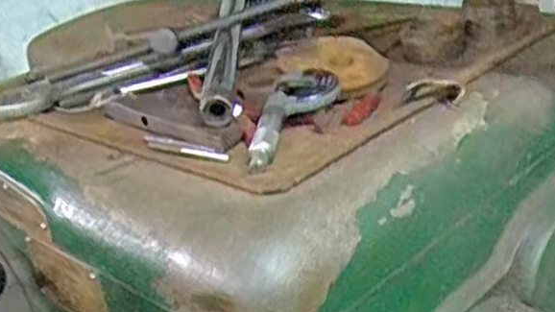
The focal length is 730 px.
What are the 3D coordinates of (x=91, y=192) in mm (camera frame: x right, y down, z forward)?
(-125, 25, 491)

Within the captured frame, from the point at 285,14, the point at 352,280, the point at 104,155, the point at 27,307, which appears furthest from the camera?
the point at 285,14

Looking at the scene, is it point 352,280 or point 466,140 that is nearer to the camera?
point 352,280

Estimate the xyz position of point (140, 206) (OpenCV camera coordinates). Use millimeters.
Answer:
(-85, 32, 452)

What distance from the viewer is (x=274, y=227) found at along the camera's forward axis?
40.4cm

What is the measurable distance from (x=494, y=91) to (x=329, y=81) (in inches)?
4.82

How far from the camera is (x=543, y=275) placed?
52.9cm

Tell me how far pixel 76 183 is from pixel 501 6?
0.392 m

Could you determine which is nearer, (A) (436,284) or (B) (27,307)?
(A) (436,284)

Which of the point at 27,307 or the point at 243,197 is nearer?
the point at 243,197

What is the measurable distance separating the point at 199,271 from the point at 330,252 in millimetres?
74

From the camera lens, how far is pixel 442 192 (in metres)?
0.468

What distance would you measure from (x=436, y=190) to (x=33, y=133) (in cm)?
32.8

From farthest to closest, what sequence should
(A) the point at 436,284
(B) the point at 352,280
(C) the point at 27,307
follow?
1. (C) the point at 27,307
2. (A) the point at 436,284
3. (B) the point at 352,280

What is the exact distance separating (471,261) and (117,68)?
367mm

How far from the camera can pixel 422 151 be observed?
1.564 feet

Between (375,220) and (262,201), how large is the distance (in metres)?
0.067

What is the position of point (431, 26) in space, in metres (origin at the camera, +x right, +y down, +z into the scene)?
(0.134, -0.112, 0.636)

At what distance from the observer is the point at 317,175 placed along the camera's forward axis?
45.3cm

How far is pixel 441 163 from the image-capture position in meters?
0.474

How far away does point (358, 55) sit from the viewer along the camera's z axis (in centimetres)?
61.5

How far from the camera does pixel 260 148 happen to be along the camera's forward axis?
47.6 centimetres

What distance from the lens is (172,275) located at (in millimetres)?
422
